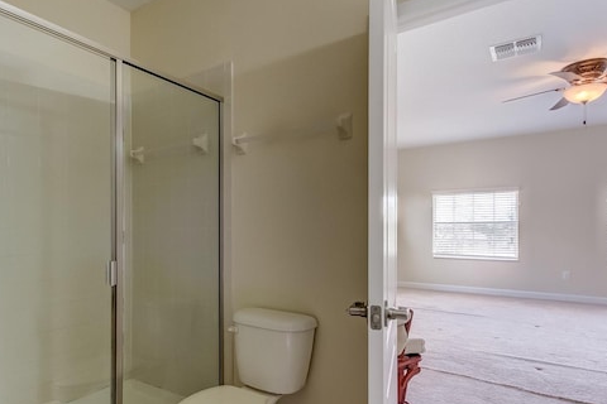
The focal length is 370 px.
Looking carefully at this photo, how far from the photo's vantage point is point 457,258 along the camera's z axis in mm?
6369

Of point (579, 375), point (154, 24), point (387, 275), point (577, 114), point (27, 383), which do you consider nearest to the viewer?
point (387, 275)

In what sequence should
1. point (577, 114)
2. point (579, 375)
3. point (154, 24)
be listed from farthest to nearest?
point (577, 114) > point (579, 375) > point (154, 24)

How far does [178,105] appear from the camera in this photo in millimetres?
2067

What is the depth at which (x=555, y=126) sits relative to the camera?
18.2 feet

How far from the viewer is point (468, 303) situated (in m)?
5.41

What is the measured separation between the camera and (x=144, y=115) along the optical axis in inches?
77.5

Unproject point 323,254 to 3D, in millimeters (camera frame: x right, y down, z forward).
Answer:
(87, 254, 1753)

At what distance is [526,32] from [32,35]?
3099mm

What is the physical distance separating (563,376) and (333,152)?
2.62m

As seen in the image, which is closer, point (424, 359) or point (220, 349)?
point (220, 349)

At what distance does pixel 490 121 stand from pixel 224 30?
14.0 ft

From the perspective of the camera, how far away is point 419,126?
17.6ft

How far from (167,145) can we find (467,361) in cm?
290

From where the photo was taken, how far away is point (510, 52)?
3.09 metres

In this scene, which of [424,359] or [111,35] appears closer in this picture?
[111,35]

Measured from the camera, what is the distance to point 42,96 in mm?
1861

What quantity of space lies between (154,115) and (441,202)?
5549 mm

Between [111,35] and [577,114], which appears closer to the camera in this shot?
[111,35]

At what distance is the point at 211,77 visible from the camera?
7.02ft

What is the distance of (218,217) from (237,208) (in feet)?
0.45

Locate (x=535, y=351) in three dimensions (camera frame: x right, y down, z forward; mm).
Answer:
(2060, 1351, 3403)

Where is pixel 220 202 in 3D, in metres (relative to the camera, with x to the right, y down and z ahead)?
(-0.48, 0.01, 2.06)
